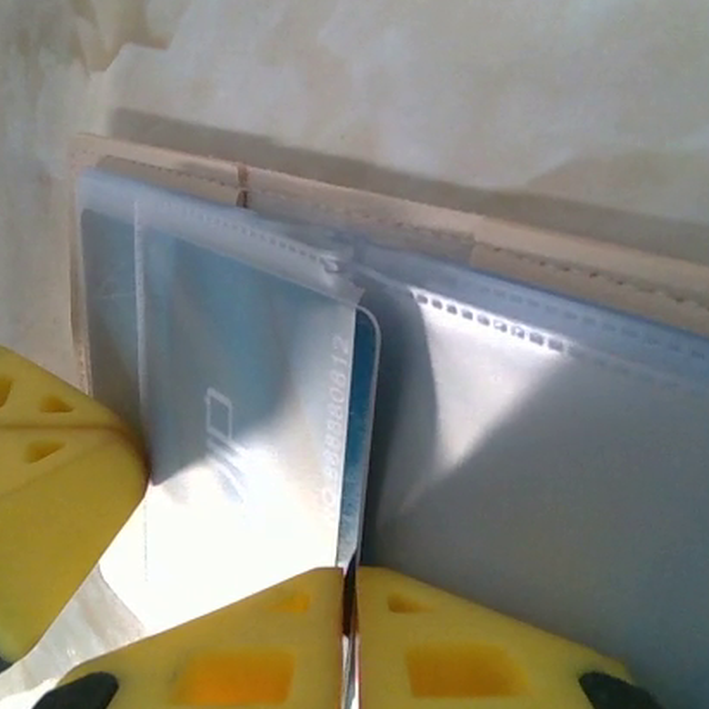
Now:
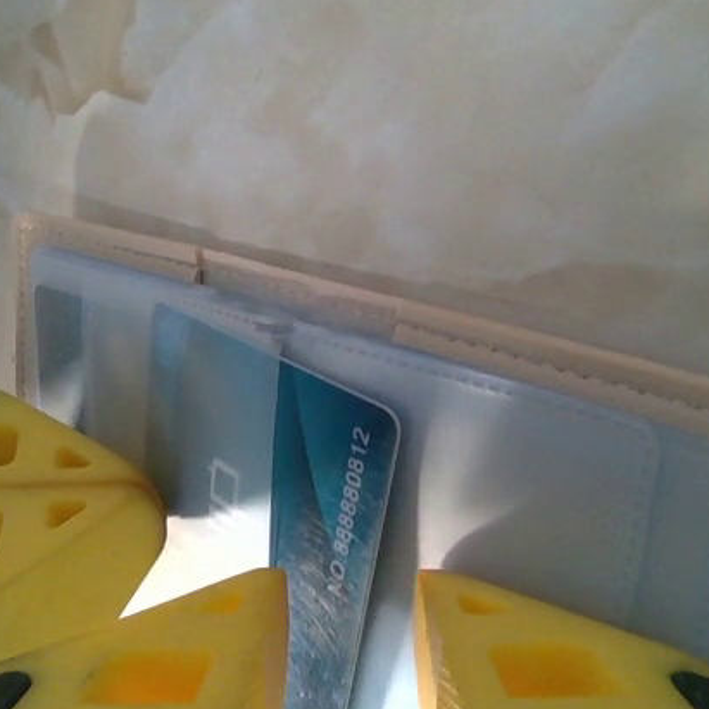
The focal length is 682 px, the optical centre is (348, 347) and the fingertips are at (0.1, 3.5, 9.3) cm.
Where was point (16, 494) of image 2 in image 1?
[2, 433]
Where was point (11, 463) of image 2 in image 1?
[1, 407]
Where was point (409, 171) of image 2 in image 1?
[411, 80]
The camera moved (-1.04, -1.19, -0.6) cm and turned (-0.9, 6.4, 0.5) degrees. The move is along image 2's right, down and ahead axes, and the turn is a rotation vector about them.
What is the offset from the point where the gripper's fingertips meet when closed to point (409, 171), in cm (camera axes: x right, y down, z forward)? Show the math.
In image 1: (411, 80)
Lens distortion: small
Corrected for the turn = (411, 80) rotated by (0.9, -6.4, -0.5) degrees = (332, 68)
Parallax in y = 68 - 171 = -103 px
Pixels from centre = 68 - 347 = -279 px
Depth = (focal length * move down - pixels from centre * move ahead) / parallax = (682 * (-1.19) - (-279) * (-0.6)) / (-103) = (-811.58 - 167.4) / (-103) = -978.98 / (-103) = 9.5 cm
Right of the camera = (x - centre x) * depth / focal length = (409 - 348) * 9.5 / 682 = 0.8 cm
Down from the camera = (y - centre y) * depth / focal length = (171 - 347) * 9.5 / 682 = -2.5 cm
Offset = (right, down, depth) - fingertips = (0.8, -2.5, 9.5) - (0.1, 3.5, 9.3) = (0.7, -6.0, 0.2) cm
Is that point where the fingertips would close? no
